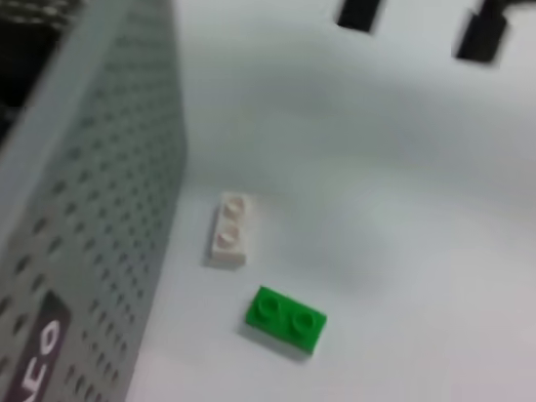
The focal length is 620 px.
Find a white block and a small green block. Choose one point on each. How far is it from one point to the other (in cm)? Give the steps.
White block: pixel (228, 247), depth ≈ 27.7 cm
Small green block: pixel (278, 315), depth ≈ 25.9 cm
Difference in the image plane ≈ 3.3 cm
Depth difference = 27.7 - 25.9 = 1.8 cm
Straight-line distance = √(difference in the image plane² + depth difference²) = √(3.3² + 1.8²) = 3.8 cm
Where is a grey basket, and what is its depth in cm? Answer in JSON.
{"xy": [68, 219], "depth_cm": 16.0}
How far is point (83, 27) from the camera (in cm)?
14.7
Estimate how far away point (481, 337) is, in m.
0.261
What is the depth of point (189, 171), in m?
0.312
